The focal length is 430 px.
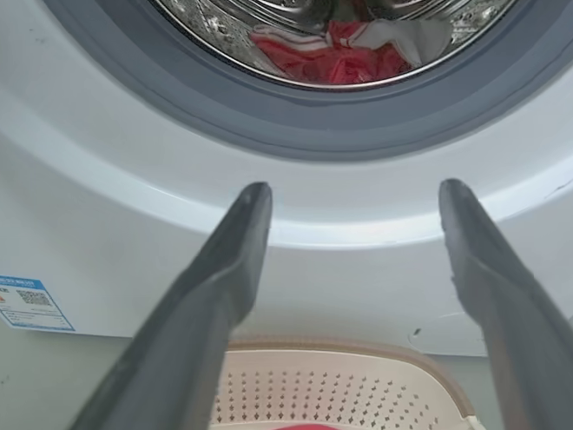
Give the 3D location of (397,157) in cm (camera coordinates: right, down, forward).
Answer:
(8.1, -4.2, 30.8)

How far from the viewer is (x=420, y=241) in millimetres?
344

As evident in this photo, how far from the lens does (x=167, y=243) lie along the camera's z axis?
38.0 centimetres

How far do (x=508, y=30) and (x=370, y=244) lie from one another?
195 millimetres

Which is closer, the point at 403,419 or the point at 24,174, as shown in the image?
the point at 24,174

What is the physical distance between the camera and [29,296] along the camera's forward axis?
1.573 ft

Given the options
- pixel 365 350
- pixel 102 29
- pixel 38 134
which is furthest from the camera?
pixel 365 350

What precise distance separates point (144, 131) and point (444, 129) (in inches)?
8.24

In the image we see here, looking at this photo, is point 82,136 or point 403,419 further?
point 403,419

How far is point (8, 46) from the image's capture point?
0.279 meters

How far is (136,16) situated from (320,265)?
0.779 feet

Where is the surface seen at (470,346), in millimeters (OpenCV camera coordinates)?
(211, 153, 484)

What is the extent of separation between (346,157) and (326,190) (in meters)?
0.039

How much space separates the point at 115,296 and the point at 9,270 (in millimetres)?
93

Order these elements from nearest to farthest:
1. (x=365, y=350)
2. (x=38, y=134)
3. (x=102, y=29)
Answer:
(x=102, y=29), (x=38, y=134), (x=365, y=350)

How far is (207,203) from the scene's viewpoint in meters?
0.364

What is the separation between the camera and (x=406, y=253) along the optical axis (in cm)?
35.6

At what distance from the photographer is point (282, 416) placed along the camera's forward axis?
0.475 metres

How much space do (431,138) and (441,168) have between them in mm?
34

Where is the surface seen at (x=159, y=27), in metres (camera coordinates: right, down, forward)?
(-0.093, -0.138, 0.321)

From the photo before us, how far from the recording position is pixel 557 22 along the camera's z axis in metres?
0.214

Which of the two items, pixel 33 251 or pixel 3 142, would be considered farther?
pixel 33 251

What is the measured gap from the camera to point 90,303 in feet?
1.561
